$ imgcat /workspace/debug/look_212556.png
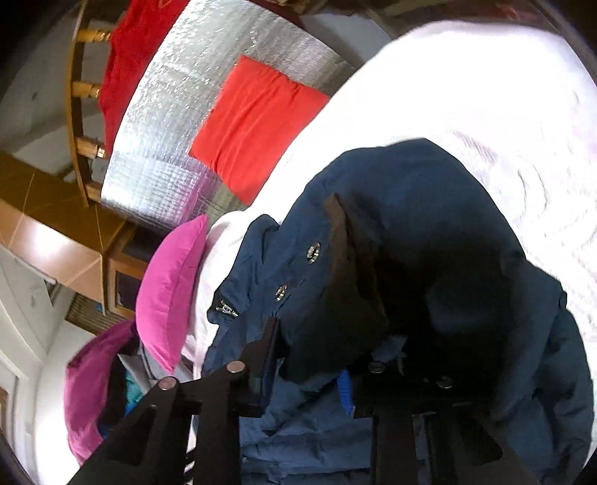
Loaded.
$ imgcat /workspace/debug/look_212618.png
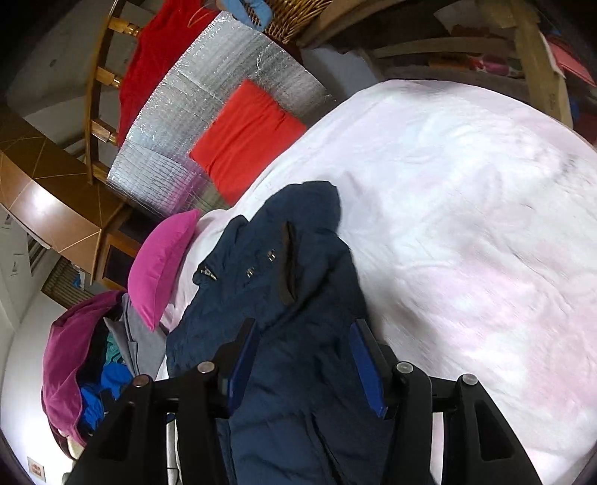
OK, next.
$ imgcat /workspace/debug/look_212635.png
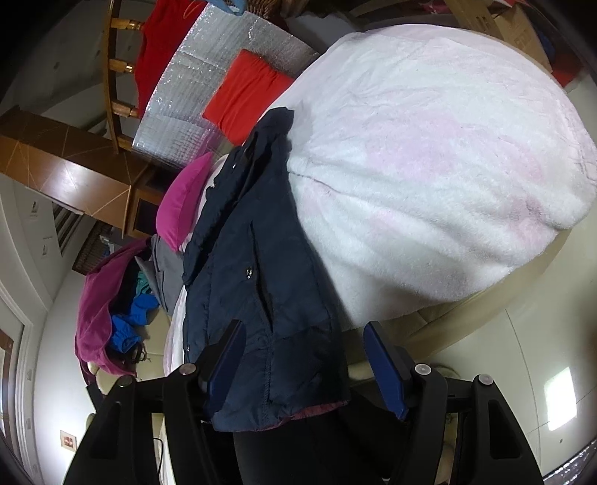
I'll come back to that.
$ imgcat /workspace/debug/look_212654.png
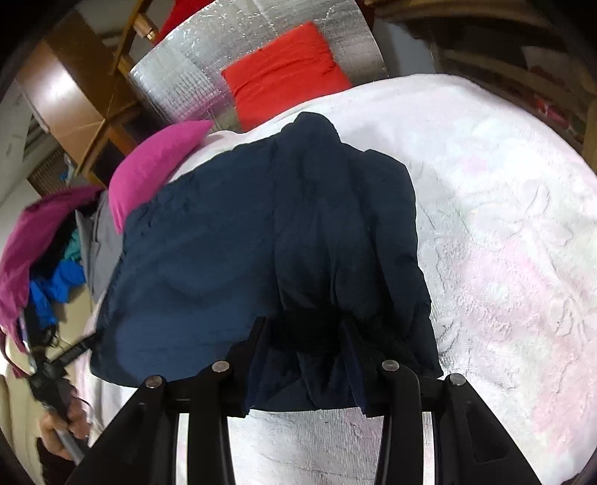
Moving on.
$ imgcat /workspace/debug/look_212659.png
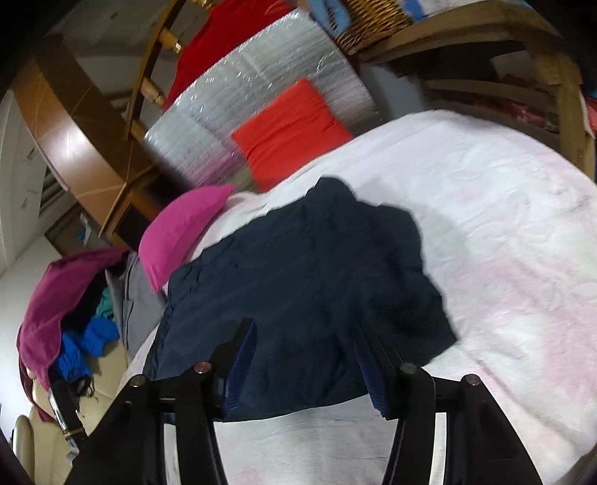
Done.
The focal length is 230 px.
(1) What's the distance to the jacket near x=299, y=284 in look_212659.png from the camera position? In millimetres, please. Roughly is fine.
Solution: Around 232 millimeters.
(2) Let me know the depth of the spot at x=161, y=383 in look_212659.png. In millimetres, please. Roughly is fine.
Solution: Around 67 millimeters.
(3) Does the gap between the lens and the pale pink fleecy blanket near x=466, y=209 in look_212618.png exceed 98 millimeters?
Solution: Yes.
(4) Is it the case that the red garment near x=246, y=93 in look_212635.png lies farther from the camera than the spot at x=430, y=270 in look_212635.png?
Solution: Yes.
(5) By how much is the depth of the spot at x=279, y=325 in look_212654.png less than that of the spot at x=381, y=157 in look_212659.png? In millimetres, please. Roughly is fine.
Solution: 315 millimeters.
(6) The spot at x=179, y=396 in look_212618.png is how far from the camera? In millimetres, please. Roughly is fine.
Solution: Around 64 millimeters.
